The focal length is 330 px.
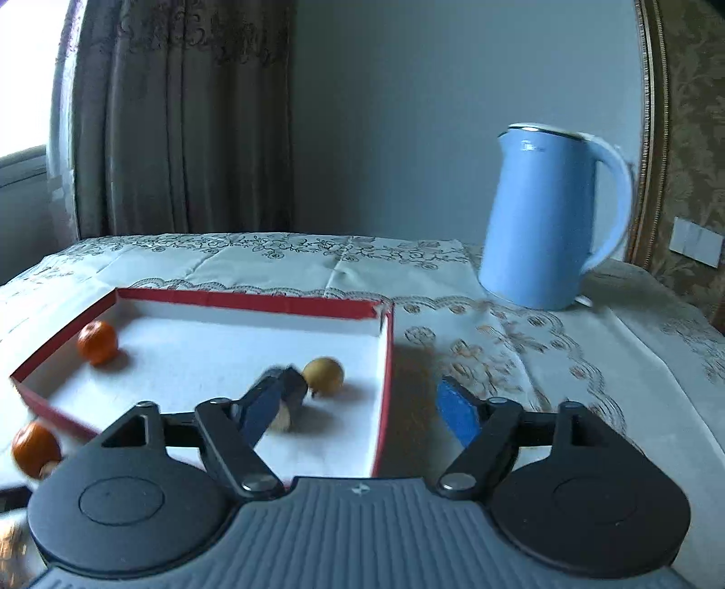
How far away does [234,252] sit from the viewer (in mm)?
517

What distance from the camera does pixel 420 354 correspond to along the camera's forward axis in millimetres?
303

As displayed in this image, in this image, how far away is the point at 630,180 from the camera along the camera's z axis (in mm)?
275

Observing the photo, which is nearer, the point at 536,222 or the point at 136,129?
the point at 536,222

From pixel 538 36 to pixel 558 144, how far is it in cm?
81.3

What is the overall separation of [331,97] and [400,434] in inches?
47.46

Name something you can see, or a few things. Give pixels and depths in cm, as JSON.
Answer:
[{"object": "red box", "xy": [383, 385], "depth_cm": 21.8}, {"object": "blue kettle", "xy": [544, 218], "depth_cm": 35.3}, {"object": "small brown fruit", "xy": [323, 375], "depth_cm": 22.9}]

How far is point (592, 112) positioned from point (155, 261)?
1171mm

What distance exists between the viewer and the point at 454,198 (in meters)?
1.055

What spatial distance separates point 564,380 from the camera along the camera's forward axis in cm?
26.0

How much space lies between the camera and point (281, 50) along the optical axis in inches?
41.00

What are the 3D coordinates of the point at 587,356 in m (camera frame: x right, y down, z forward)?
(0.239, 0.057, 0.293)

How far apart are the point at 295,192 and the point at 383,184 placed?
376 mm

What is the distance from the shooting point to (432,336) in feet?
1.078

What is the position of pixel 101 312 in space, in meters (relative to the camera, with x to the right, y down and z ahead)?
(-0.286, 0.012, 0.298)

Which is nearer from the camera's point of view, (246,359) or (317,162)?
(246,359)

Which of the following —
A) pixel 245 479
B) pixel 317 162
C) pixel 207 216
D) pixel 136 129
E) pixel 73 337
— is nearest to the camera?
pixel 245 479

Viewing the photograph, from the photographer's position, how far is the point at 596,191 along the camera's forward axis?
330mm
